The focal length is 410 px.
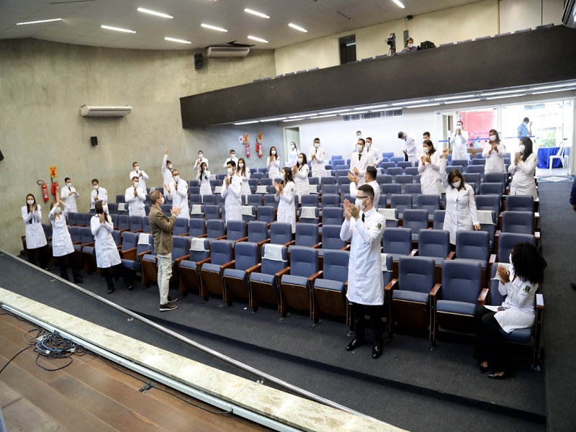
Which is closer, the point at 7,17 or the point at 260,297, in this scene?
the point at 260,297

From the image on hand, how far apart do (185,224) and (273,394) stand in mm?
6147

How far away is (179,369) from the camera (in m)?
3.12

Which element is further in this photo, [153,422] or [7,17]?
[7,17]

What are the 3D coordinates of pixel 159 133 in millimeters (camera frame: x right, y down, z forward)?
(-4755, -3050, 15234)

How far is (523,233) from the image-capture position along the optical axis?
18.6 feet

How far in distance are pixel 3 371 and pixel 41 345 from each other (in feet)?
1.36

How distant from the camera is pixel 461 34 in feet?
47.0

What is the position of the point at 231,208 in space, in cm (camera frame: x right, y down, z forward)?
(-127, -17, 925)

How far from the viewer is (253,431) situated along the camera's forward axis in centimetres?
259

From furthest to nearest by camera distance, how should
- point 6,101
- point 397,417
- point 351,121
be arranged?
point 351,121, point 6,101, point 397,417

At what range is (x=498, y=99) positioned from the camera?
13.5 meters

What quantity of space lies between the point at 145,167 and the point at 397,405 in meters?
13.1

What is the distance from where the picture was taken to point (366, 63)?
1174cm

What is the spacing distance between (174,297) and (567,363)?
17.8 feet

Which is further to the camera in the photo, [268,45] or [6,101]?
[268,45]

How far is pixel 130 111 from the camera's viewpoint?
1406 cm

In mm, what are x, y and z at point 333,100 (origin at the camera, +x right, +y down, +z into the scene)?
(1369, -3515, 12523)

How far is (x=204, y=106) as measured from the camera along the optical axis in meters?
15.4

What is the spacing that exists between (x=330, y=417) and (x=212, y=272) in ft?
13.3

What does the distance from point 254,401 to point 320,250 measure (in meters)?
3.65

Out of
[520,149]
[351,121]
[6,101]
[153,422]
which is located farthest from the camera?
[351,121]

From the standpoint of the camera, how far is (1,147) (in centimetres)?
1098
